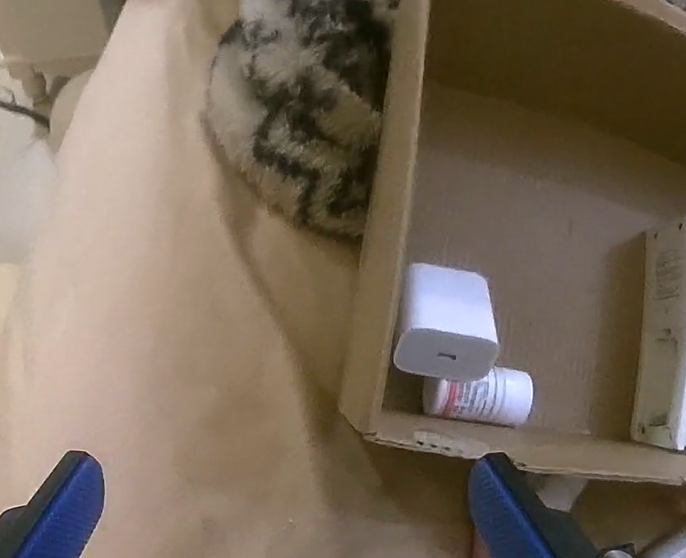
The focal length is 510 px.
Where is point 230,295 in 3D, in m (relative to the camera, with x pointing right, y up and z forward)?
(-0.054, -0.008, 0.241)

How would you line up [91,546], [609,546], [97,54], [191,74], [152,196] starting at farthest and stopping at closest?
[97,54] > [191,74] > [152,196] > [609,546] > [91,546]

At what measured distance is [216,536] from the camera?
7.46 inches

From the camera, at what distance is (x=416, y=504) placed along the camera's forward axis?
20.8 cm

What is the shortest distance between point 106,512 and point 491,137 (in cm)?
26.8

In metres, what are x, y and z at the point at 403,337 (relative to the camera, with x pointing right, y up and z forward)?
(0.024, -0.023, 0.199)

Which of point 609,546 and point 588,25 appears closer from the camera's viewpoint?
point 588,25

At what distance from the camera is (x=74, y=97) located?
0.736 m

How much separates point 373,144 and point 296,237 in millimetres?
62

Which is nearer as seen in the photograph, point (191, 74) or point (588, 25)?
point (588, 25)

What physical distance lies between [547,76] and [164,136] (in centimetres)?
22.0

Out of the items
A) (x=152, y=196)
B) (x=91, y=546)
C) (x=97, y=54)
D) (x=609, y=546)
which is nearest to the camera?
(x=91, y=546)

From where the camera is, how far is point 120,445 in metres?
0.201

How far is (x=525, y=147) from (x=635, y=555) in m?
0.229

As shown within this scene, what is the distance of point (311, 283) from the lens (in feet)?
0.818

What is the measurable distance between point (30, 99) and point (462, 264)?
3.305 ft

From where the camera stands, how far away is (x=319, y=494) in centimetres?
20.4

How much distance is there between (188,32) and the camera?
0.336 m

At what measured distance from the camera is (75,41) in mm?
701

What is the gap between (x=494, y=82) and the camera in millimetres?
253

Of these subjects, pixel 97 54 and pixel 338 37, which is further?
pixel 97 54

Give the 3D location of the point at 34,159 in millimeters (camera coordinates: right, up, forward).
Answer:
(-583, 242, 827)

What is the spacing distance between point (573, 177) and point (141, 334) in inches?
9.65
